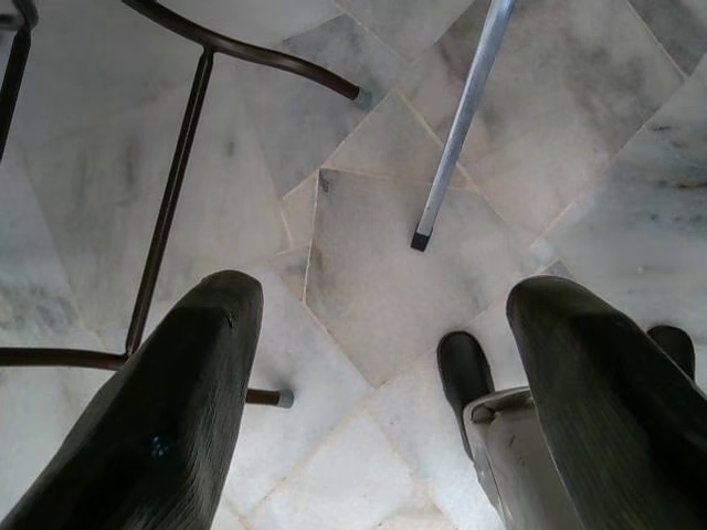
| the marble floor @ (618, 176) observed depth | 645 millimeters |
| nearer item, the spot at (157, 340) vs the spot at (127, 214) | The spot at (157, 340) |
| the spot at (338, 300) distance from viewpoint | 669 millimeters |
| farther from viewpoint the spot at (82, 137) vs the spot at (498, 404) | The spot at (82, 137) |
